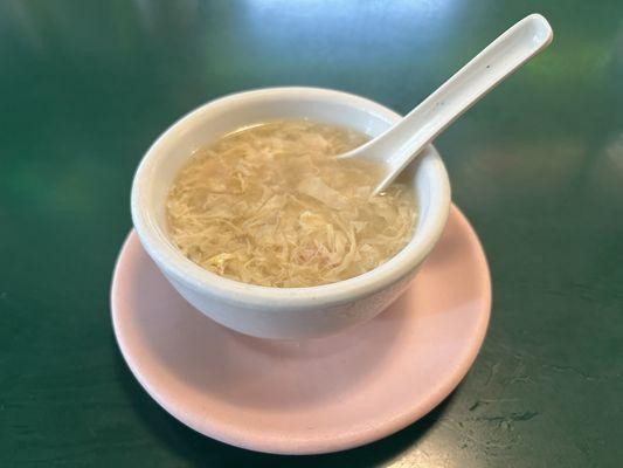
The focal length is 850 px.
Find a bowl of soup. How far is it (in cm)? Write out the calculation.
Pixel: (285, 212)
Endpoints: (131, 195), (442, 231)
Size in the image = √((442 − 131)² + (231 − 195)²) = 313 px
True size ≈ 11.4 cm
Depth = focal length × true size ÷ size in the image = 850 × 11.4 ÷ 313 = 31.0 cm
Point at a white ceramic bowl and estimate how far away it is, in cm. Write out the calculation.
Pixel: (264, 298)
Endpoints: (133, 188), (433, 247)
Size in the image = √((433 − 133)² + (247 − 188)²) = 306 px
True size ≈ 10.1 cm
Depth = focal length × true size ÷ size in the image = 850 × 10.1 ÷ 306 = 28.1 cm
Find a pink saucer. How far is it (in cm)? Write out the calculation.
Pixel: (307, 372)
Endpoints: (132, 369), (479, 344)
Size in the image = √((479 − 132)² + (369 − 344)²) = 348 px
True size ≈ 12.2 cm
Depth = focal length × true size ÷ size in the image = 850 × 12.2 ÷ 348 = 29.8 cm
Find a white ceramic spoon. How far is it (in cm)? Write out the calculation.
Pixel: (455, 98)
Endpoints: (378, 162), (546, 21)
Size in the image = √((546 − 378)² + (162 − 21)²) = 219 px
True size ≈ 8.0 cm
Depth = focal length × true size ÷ size in the image = 850 × 8.0 ÷ 219 = 31.1 cm
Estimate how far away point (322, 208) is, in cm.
31.4
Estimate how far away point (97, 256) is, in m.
0.36
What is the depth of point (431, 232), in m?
0.28
